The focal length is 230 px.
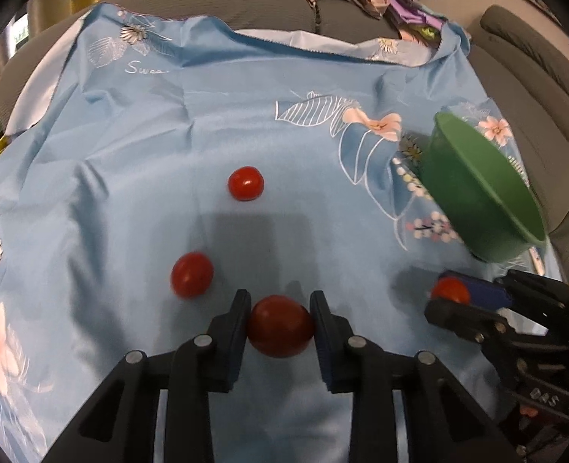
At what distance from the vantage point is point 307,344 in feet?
0.330

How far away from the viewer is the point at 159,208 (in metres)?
0.166

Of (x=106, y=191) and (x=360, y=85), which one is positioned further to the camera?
(x=360, y=85)

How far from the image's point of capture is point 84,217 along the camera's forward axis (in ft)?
0.416

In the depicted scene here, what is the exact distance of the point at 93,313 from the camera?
0.330 ft

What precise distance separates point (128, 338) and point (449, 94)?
84.8 cm

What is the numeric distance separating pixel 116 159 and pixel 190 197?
0.276 feet

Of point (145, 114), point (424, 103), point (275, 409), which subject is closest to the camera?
point (275, 409)

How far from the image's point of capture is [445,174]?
18.2 cm

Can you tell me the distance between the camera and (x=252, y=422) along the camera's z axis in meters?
0.101

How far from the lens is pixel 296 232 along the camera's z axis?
0.177 m

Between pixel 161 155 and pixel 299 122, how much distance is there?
0.461ft

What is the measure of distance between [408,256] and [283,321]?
0.458ft

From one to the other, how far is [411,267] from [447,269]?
34 mm

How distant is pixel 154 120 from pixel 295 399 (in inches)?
10.03

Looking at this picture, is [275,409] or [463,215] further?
[463,215]

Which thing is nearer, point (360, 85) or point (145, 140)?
point (145, 140)

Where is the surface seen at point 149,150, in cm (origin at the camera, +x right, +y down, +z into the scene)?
(-11.9, -7.3, 17.3)

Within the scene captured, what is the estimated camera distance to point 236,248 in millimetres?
162

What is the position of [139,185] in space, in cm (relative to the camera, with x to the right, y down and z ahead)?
(-12.6, -4.1, 17.2)

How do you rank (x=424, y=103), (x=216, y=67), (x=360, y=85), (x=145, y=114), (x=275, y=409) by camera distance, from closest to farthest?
(x=275, y=409) < (x=145, y=114) < (x=216, y=67) < (x=360, y=85) < (x=424, y=103)

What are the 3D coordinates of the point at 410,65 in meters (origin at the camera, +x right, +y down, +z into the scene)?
(0.329, -0.437, 0.428)

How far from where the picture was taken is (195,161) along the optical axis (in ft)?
0.633
